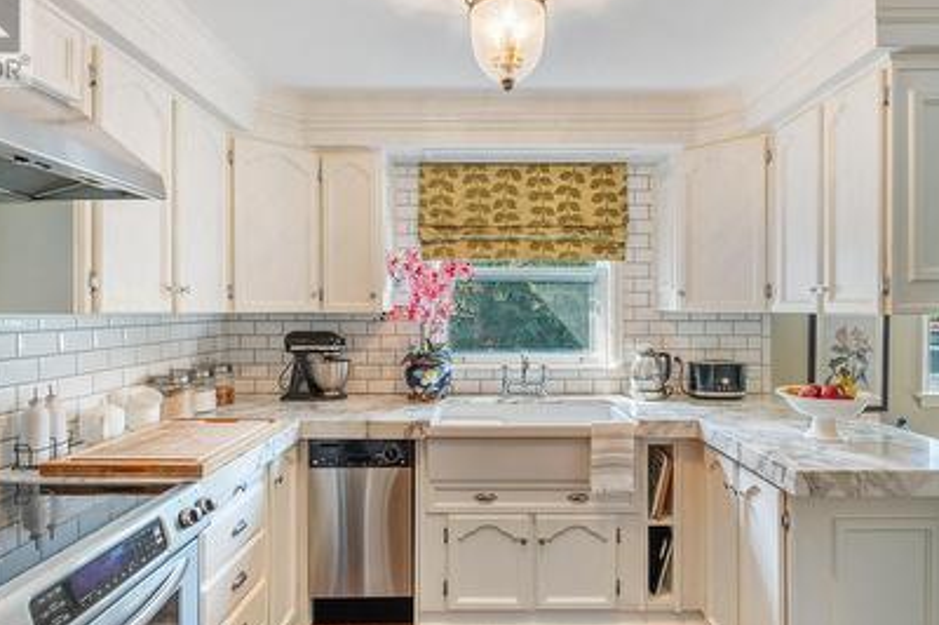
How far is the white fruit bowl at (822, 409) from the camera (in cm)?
211.5
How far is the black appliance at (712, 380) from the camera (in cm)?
308.4
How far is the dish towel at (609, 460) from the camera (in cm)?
251.6
